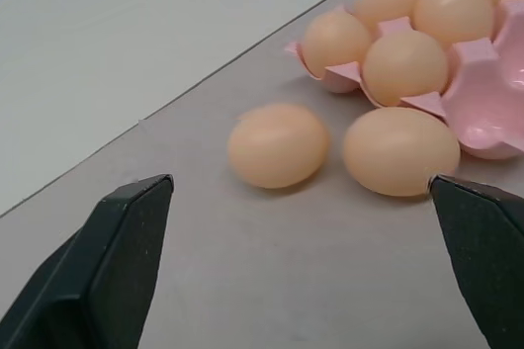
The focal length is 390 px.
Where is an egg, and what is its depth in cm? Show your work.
Position in the image: (397, 147)
Edges: (343, 152), (460, 152)
Apparent span = 460 - 343 = 117 px
Real span ≈ 4.9 cm
Distance from the camera = focal length × real span / apparent span = 390 × 4.9 / 117 = 16.3 cm
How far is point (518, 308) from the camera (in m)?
0.07
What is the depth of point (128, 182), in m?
0.22
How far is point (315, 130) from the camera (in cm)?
18.2
